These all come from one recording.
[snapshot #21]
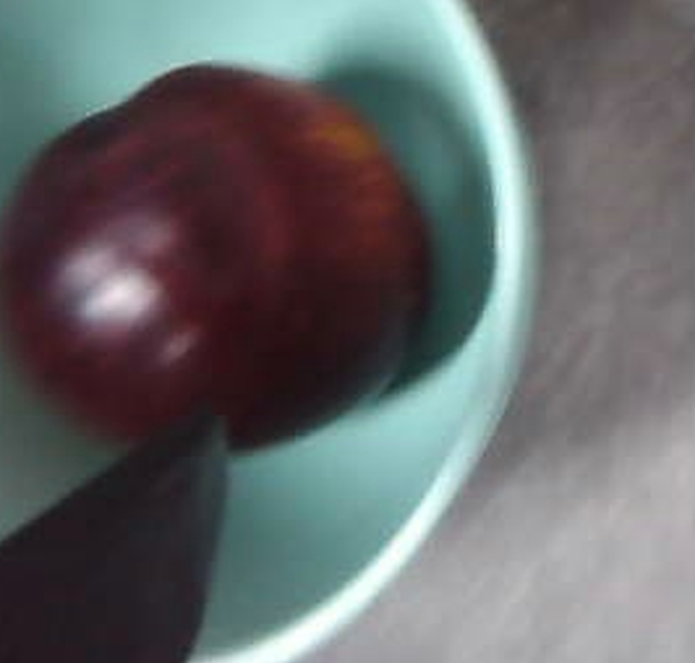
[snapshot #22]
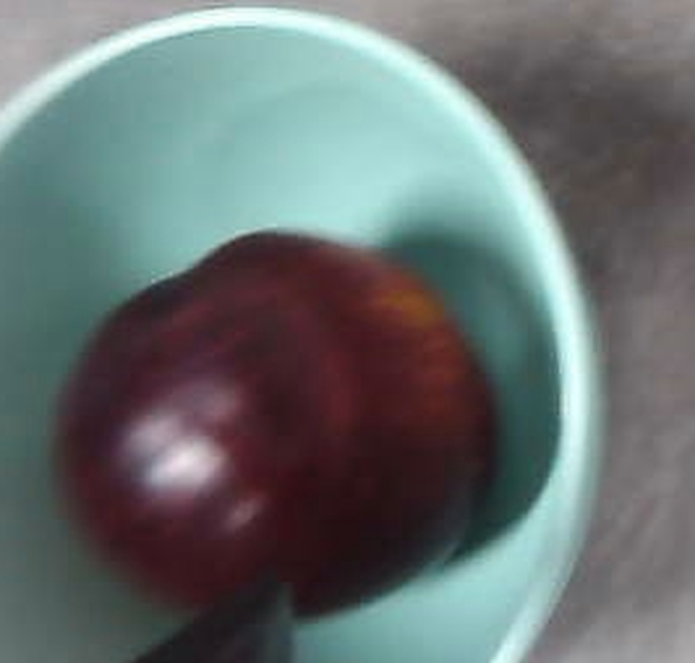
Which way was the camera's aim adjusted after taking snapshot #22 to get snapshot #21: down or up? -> Down
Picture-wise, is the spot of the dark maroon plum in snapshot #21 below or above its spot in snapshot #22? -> Above
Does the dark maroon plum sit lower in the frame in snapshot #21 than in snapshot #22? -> No
